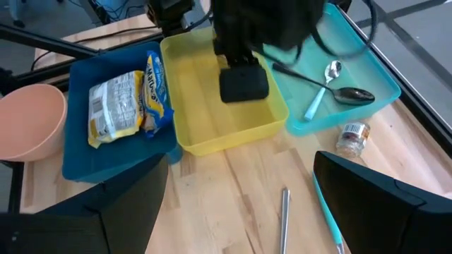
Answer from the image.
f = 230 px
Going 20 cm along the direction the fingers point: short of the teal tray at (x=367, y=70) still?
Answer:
yep
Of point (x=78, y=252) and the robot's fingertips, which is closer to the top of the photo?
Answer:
the robot's fingertips
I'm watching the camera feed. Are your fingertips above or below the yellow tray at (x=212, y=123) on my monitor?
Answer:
below
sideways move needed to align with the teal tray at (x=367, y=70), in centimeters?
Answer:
right 26.2 cm
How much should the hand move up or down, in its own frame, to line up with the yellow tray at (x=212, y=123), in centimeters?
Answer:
down 9.7 cm
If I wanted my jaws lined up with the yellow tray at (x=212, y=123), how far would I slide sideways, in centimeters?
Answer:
left 3.5 cm
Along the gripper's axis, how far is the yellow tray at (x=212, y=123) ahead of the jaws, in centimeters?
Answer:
~32.3 cm
